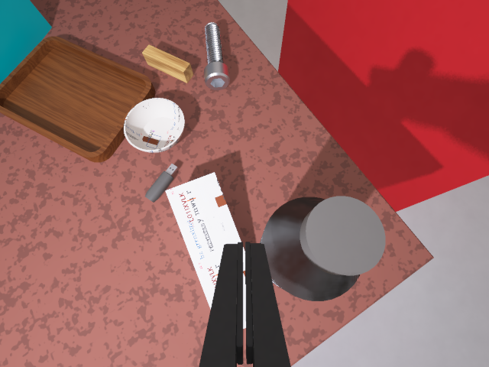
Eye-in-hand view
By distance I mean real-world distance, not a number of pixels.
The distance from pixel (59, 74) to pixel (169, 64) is 15.2 centimetres.
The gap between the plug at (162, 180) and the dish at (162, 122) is 1.6 centimetres.
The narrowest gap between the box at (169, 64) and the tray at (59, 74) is 2.3 centimetres.
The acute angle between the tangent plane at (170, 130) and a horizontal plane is 0°.
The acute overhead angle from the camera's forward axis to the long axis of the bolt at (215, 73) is 3°.
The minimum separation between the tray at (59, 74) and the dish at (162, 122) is 0.8 centimetres.
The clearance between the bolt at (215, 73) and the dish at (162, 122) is 4.9 centimetres.
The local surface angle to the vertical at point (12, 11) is 0°.
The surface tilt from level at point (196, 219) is 17°.
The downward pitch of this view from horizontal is 72°.
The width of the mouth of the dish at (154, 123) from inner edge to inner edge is 6.4 centimetres.
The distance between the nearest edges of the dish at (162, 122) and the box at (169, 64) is 4.6 centimetres.
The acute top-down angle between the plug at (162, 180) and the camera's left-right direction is 56°.
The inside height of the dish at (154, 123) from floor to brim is 2.2 centimetres.
